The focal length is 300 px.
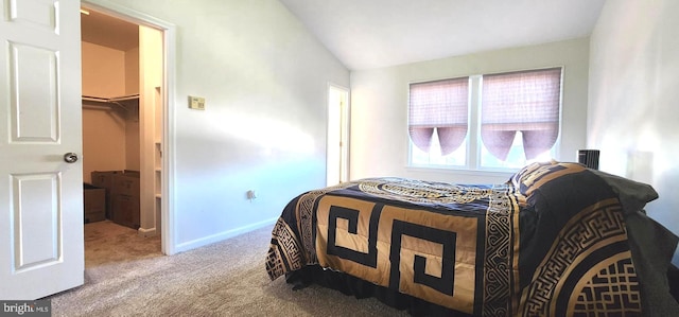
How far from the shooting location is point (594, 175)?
4.60 ft

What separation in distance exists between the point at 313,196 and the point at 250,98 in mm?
1768

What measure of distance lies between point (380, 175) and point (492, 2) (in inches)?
108

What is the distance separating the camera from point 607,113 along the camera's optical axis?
2.65m

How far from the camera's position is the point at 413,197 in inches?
78.0

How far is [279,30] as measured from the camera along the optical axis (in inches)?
146

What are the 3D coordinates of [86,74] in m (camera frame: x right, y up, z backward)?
(-3.54, 1.17, -4.26)

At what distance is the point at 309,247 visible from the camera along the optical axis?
2.03m

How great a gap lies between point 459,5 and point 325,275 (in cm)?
305

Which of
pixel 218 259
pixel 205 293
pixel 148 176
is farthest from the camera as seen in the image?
pixel 148 176

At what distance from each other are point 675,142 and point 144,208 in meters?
4.19

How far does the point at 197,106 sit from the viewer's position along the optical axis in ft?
9.42

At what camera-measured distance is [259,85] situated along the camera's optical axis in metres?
3.48

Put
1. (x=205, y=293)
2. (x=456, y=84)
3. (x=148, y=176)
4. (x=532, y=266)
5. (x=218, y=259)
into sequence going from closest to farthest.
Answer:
(x=532, y=266)
(x=205, y=293)
(x=218, y=259)
(x=148, y=176)
(x=456, y=84)

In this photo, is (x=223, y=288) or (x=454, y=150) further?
(x=454, y=150)

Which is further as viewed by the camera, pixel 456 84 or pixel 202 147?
pixel 456 84

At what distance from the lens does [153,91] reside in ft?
10.6

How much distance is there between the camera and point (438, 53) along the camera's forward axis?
4180 mm

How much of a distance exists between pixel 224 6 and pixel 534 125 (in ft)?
12.3

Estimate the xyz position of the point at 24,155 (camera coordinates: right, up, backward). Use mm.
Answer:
(-1869, 19, -1809)

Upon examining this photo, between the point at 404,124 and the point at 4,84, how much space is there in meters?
4.08

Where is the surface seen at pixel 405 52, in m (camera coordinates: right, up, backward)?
(0.93, 1.49, -4.29)
